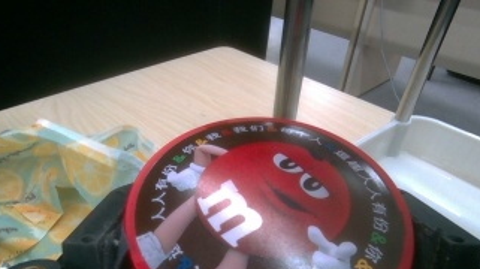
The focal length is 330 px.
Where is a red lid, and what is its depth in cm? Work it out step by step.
Location: (268, 218)
Edge pixels: (127, 234), (411, 239)
Size in the image = √((411 − 127)² + (239 − 234)²) = 284 px
True size ≈ 6.4 cm
Distance = focal length × true size ÷ size in the image = 330 × 6.4 ÷ 284 = 7.4 cm
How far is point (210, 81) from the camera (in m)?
0.510
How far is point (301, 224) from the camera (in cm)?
7.5
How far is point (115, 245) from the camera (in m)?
0.073
